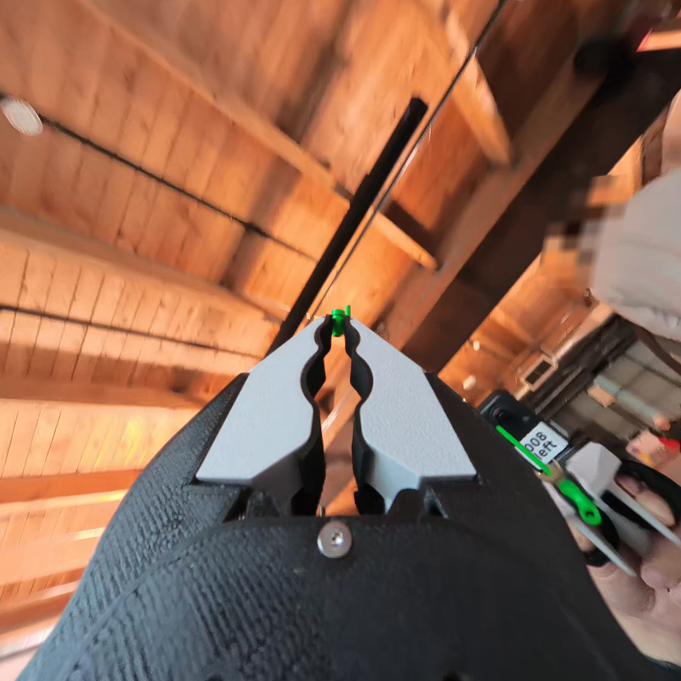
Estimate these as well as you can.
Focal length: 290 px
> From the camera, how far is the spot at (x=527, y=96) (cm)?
286.4 centimeters
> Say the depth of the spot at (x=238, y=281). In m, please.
2.596 meters
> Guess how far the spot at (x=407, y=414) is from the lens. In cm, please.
7.9 centimeters
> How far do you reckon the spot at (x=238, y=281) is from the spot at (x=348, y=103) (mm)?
1664 millimeters
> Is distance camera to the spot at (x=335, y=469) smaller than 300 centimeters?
no
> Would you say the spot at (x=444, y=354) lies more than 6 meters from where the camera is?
no
